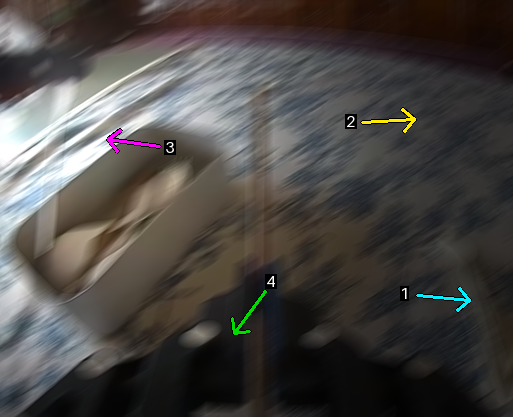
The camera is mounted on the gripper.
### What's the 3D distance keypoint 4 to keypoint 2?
40.9 cm

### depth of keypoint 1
19.1 cm

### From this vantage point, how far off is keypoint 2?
39.6 cm

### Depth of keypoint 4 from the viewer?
8.5 cm

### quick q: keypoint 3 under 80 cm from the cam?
yes

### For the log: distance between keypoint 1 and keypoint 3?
48.0 cm

